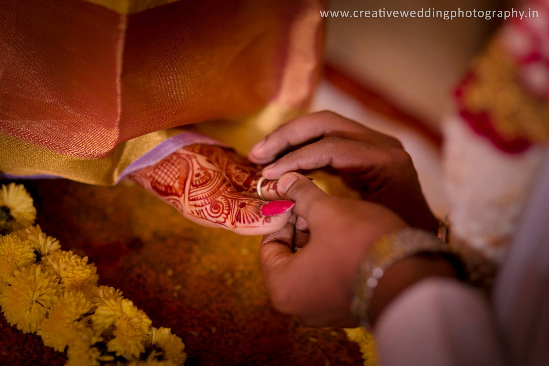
1. Based on this photo, what's the distance between the silver bracelet at (385,260) and the surface at (123,40)? I need it in centimeters. Roughly is fine.
23 cm
2. Based on this photo, what's the distance between the surface at (349,205) and the surface at (9,303)? I need it in centimeters. Roughly is fine.
25 cm
3. What distance is the silver bracelet from the camera at? I need it in centimeters. Roughly is fine.
27 cm
